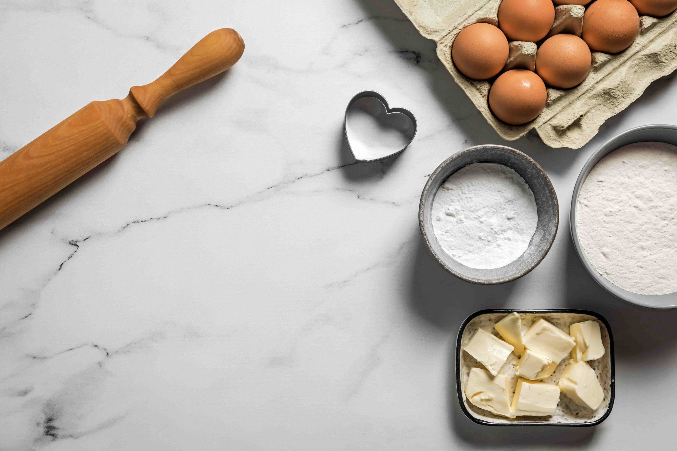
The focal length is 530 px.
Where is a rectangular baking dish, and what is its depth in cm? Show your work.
Pixel: (565, 404)
Edge pixels: (457, 356), (614, 381)
Span in the image = sqrt((614 - 457)^2 + (381 - 356)^2) = 159 px
Physical span: about 12.7 cm
Distance from the camera = focal length * physical span / span in the image = 530 * 12.7 / 159 = 42.3 cm
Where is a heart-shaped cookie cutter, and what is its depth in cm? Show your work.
Pixel: (387, 113)
Edge pixels: (345, 108), (411, 142)
Span in the image = sqrt((411 - 345)^2 + (142 - 108)^2) = 74 px
Physical span: about 5.9 cm
Distance from the camera = focal length * physical span / span in the image = 530 * 5.9 / 74 = 42.3 cm
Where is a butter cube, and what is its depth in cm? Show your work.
Pixel: (548, 341)
Edge pixels: (526, 331), (570, 351)
Span in the image = sqrt((570 - 526)^2 + (351 - 331)^2) = 48 px
Physical span: about 3.7 cm
Distance from the camera = focal length * physical span / span in the image = 530 * 3.7 / 48 = 40.9 cm
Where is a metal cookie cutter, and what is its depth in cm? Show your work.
Pixel: (379, 133)
Edge pixels: (345, 114), (410, 143)
Span in the image = sqrt((410 - 345)^2 + (143 - 114)^2) = 71 px
Physical span: about 5.9 cm
Distance from the camera = focal length * physical span / span in the image = 530 * 5.9 / 71 = 44.0 cm
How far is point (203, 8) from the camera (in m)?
0.437
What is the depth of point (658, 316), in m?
0.448
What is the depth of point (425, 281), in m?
0.447
